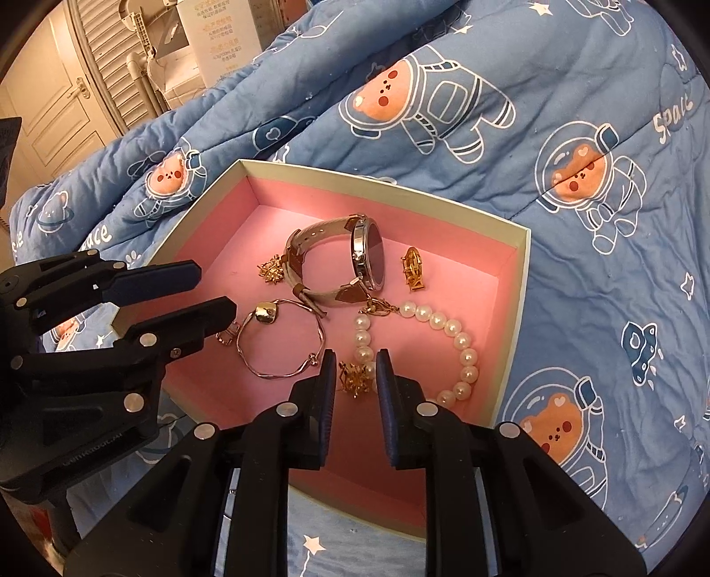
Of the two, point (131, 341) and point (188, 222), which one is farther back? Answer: point (188, 222)
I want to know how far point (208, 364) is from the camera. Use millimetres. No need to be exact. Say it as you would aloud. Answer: one hundred fifty-one millimetres
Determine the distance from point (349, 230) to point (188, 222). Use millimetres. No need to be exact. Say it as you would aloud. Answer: one hundred eight millimetres
